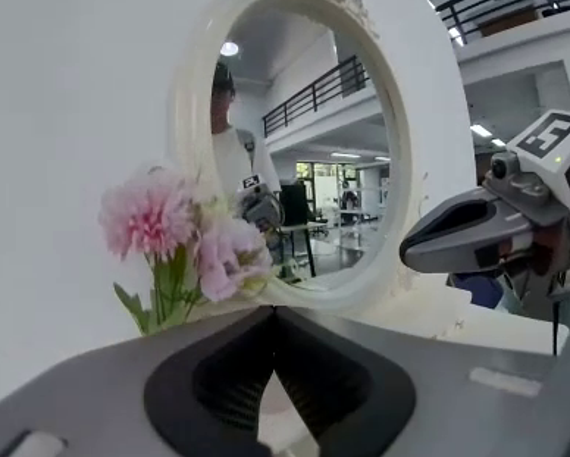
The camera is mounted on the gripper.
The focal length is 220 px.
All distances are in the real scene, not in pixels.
dist pixel 384,46 to pixel 441,229 - 48.7 cm
pixel 441,229 vs pixel 275,16 farther - pixel 275,16
straight-line distance pixel 203,209 to pixel 456,175 - 90.1 cm
depth of pixel 203,209 - 14.2 cm
depth at pixel 87,163 - 18.7 cm
